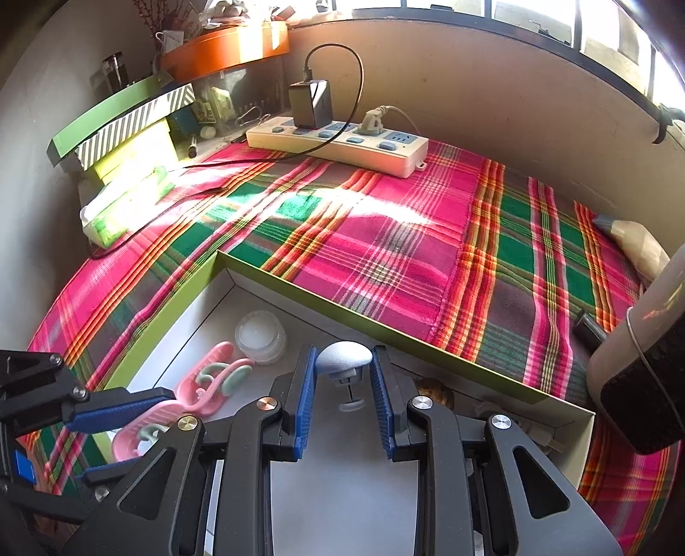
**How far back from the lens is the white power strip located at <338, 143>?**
27cm.

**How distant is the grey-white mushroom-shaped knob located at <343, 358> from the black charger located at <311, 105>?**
30cm.

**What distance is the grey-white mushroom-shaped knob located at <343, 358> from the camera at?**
11cm.

